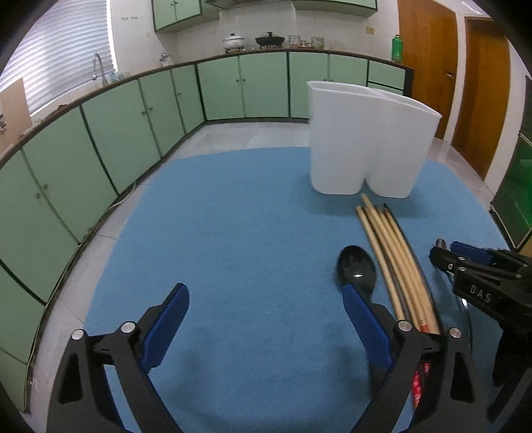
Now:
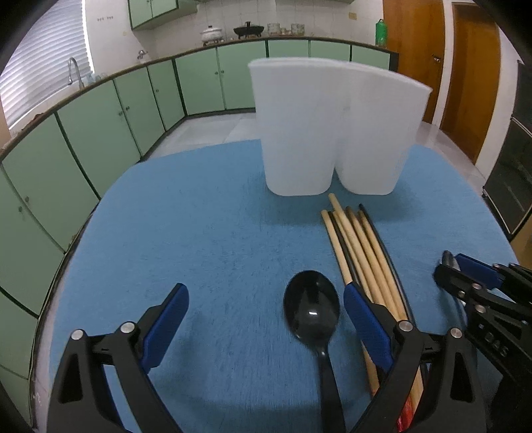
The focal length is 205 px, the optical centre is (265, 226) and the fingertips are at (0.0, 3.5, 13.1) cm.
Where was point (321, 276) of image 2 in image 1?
[364, 250]
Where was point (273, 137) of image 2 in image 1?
[322, 145]
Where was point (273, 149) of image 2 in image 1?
[321, 155]
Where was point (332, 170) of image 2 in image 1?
[363, 175]
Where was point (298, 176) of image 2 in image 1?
[339, 177]
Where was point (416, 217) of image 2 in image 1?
[429, 217]
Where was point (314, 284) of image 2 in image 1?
[358, 252]
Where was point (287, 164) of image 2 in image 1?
[332, 167]
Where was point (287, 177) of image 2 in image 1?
[331, 178]
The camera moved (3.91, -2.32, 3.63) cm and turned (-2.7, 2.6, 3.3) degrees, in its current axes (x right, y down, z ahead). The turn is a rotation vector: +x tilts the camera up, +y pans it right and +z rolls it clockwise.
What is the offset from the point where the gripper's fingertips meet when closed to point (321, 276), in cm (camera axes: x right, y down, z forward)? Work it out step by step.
In image 1: (364, 250)
Lens distortion: small
Corrected for the turn = (364, 250) rotated by (2.7, -2.6, -3.3) degrees = (353, 235)
Parallax in y = 235 - 276 = -41 px
Pixels from centre = 235 - 226 = 9 px
Depth = (focal length * move down - pixels from centre * move ahead) / parallax = (205 * (-2.32) - 9 * 3.63) / (-41) = (-475.6 - 32.67) / (-41) = -508.27 / (-41) = 12.4 cm
Right of the camera ≈ 3.5 cm
Down from the camera ≈ 3.2 cm
From the fingertips = (right, down, depth) - fingertips = (3.5, 3.2, 12.4) - (0.0, 3.5, 13.1) = (3.5, -0.3, -0.7) cm
Would closing now pinch that exact spot? maybe
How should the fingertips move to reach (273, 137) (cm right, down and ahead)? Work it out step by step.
In image 1: (322, 145)
Lens distortion: too large to triangulate
Estimated depth ≈ 14.6 cm
Right of the camera ≈ 0.6 cm
Down from the camera ≈ -6.8 cm
From the fingertips = (right, down, depth) - fingertips = (0.6, -6.8, 14.6) - (0.0, 3.5, 13.1) = (0.6, -10.3, 1.5) cm
Would closing now pinch that exact spot? no
